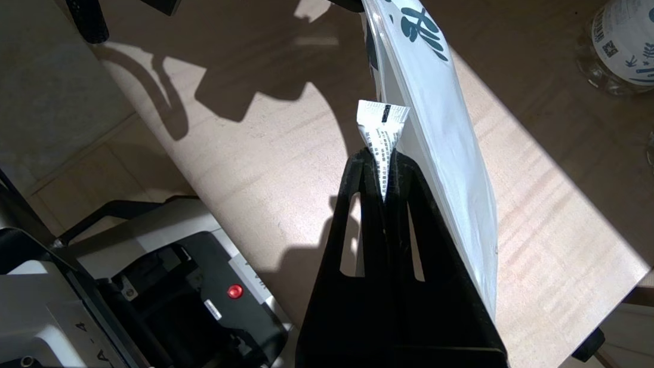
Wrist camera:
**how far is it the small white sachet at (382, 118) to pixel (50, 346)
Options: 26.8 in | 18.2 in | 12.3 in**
12.3 in

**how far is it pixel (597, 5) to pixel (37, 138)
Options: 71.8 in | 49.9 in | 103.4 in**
49.9 in

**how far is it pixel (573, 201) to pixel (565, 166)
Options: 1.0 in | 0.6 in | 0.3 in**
1.0 in

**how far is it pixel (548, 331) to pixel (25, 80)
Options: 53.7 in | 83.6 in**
53.7 in

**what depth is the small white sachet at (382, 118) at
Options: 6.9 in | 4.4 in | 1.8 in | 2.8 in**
4.4 in

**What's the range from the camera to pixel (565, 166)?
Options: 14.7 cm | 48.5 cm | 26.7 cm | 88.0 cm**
26.7 cm

